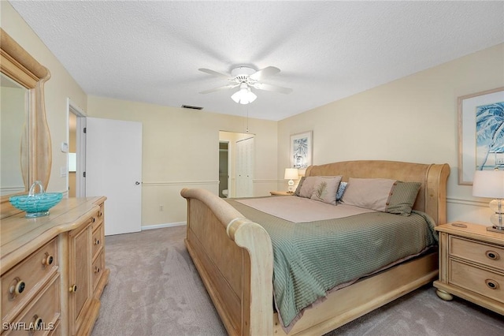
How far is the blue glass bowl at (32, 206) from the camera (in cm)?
120.2
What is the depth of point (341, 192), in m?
2.897
